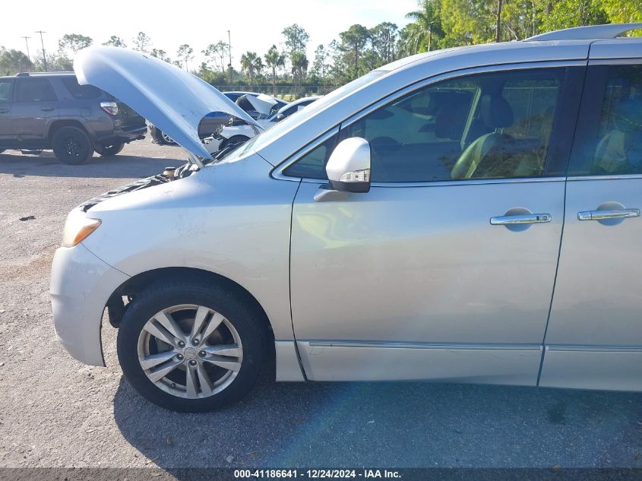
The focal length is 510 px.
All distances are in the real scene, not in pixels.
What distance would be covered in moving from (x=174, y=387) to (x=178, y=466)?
47cm

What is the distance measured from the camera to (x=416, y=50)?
164 feet

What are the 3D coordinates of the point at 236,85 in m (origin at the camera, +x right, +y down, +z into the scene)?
(-9.64, -17.71, 58.69)

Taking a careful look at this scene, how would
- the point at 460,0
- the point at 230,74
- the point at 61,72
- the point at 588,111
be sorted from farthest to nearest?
the point at 230,74
the point at 460,0
the point at 61,72
the point at 588,111

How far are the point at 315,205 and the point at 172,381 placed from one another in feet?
4.31

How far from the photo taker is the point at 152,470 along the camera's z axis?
2.48m

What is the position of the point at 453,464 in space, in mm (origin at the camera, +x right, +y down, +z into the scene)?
(641, 1081, 2477)

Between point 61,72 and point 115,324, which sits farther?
point 61,72

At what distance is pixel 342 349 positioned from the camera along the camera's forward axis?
262cm

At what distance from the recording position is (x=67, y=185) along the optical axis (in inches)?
376

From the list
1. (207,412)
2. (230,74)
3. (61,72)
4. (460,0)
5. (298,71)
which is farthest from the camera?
(298,71)

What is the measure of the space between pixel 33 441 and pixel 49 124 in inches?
420

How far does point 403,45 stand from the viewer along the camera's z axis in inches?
2432

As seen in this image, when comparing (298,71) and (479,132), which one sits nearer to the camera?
(479,132)

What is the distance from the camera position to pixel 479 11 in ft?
100

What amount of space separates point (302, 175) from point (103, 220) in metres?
1.06

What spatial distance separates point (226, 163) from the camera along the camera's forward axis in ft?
8.83

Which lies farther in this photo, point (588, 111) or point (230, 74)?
point (230, 74)

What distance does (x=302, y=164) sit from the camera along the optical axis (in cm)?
257

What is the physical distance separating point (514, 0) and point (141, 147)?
2068cm

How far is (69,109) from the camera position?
1141cm

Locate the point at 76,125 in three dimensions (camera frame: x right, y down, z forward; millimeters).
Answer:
(-5527, -2592, 11602)

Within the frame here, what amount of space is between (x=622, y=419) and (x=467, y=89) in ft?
6.40
